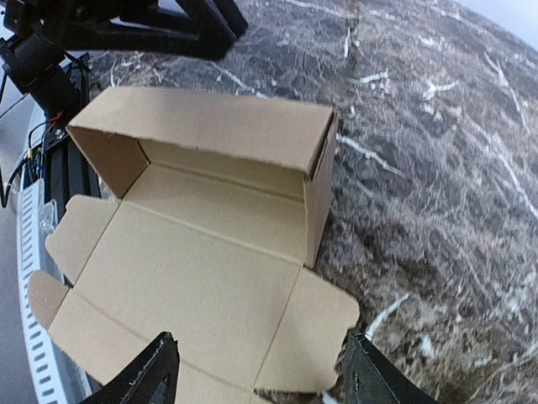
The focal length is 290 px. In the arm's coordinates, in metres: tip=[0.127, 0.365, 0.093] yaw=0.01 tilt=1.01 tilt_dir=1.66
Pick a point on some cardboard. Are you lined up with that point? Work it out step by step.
Cardboard: at (200, 256)
Going straight down, the gripper lands at: (279, 356)
Error right in the picture ~ -0.057 m
Error up in the picture ~ 0.072 m
Picture right, in the arm's axes = (cos(yaw), sin(yaw)) = (cos(0.01), sin(0.01)) = (1.000, 0.010)
Picture up, in the arm's axes = (-sin(yaw), cos(yaw)) = (-0.010, 1.000)
Move = error right * picture right + error up * picture up = -0.057 * (1.000, 0.010) + 0.072 * (-0.010, 1.000) = (-0.058, 0.071) m
New position = tip + move = (0.127, 0.365) + (-0.058, 0.071) = (0.069, 0.436) m
Length of the move = sqrt((-0.058)**2 + 0.071**2) = 0.092 m
Lined up (within 0.02 m)? 0.092 >= 0.02, so no
